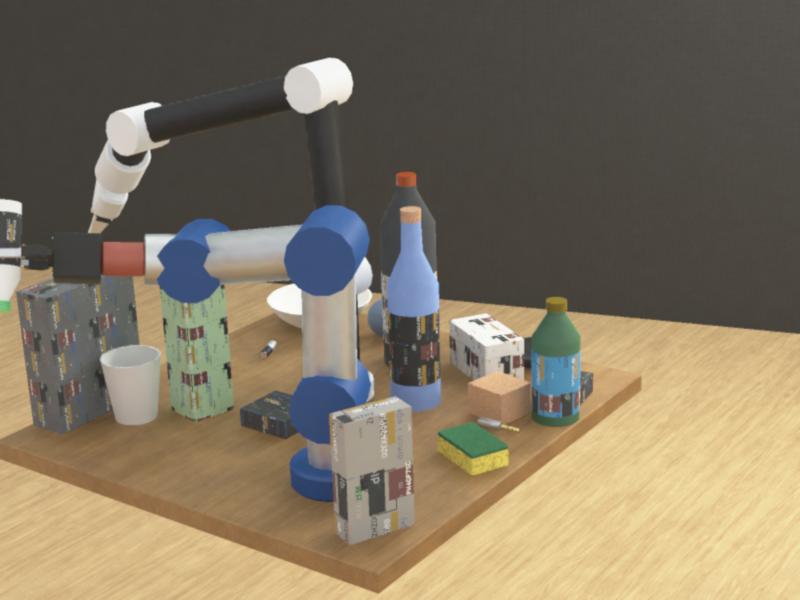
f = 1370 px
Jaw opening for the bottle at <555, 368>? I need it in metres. For the bottle at <555, 368>, the width is 0.07 metres.
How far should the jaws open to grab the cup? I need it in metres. The span of the cup from edge to edge is 0.07 metres.
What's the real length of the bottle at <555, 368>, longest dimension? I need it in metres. From one end to the other, the bottle at <555, 368> is roughly 0.19 metres.
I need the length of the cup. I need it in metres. The actual length of the cup is close to 0.12 metres.
